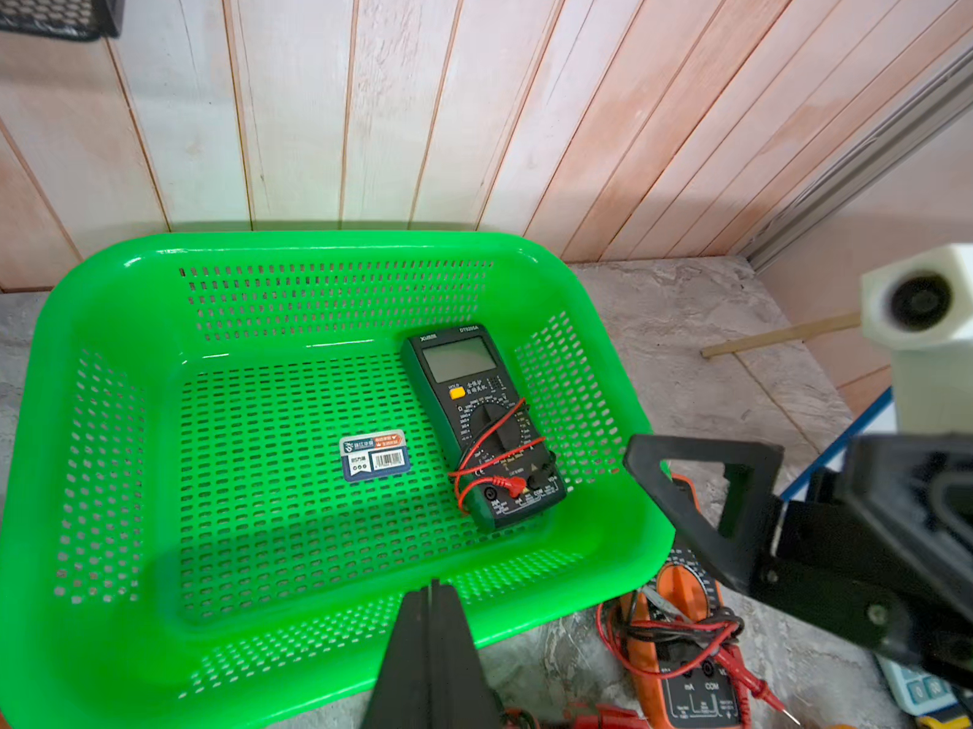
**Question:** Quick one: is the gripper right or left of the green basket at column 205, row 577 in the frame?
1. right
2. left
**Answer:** 1

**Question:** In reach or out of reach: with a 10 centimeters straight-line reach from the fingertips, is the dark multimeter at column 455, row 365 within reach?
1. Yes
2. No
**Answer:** 2

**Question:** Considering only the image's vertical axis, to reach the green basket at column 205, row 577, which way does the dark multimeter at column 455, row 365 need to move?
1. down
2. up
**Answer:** 1

